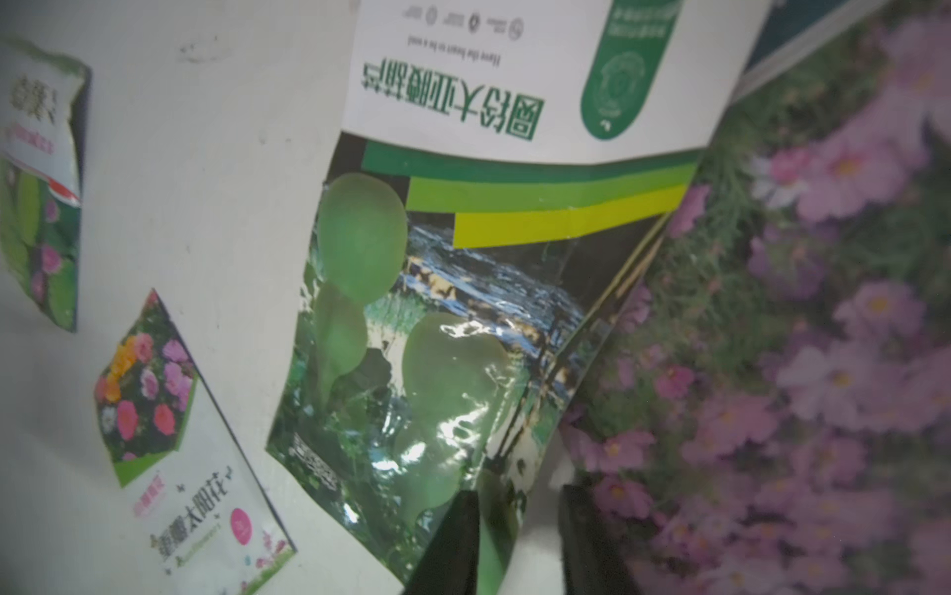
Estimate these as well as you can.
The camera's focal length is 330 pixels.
### From the tips of the fingers, how far forward along the approach axis is the green gourd seed bag at 438,309? (Unit: metres) Tell me briefly.
0.029 meters in the pointing direction.

### In the camera's picture, would you move the gripper up or down to point at the purple-flower bag at 797,309? Tell me briefly.
Up, in the image.

### Operator question: how far should I jog the arm left/right and up/down to center on the green gourd seed bag at 438,309? (Unit: metres) Reply in plain English.
0.021 meters left and 0.041 meters up to line up with the green gourd seed bag at 438,309.

